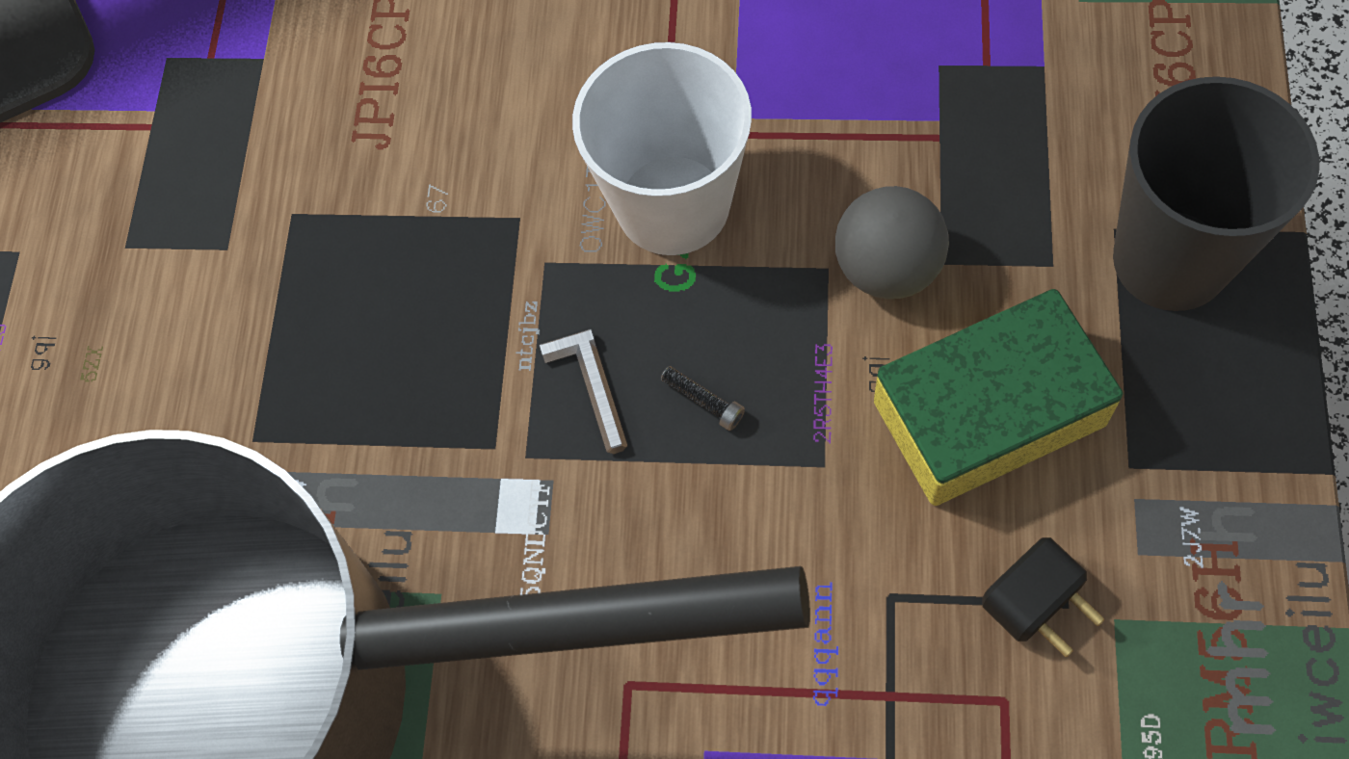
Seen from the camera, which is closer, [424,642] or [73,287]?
[424,642]

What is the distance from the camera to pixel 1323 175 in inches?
64.65

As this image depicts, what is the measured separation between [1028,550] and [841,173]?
20.7cm

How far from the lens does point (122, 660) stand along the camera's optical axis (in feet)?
2.169

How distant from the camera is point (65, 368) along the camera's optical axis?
72.2cm

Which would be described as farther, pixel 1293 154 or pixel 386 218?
pixel 386 218

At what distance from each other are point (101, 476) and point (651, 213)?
25.4 centimetres

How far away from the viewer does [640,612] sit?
541 millimetres

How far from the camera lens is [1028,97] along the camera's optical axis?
29.41 inches

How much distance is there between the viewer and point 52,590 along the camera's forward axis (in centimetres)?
65.7

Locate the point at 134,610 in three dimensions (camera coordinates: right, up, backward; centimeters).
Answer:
(-23.5, -10.1, -67.0)

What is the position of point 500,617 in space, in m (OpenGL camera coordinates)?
(-0.063, -0.086, -0.554)

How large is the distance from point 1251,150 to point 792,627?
303mm

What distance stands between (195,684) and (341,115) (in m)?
0.288

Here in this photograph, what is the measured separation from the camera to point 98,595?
0.673 meters

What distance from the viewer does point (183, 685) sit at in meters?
0.655

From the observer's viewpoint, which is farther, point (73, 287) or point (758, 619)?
point (73, 287)
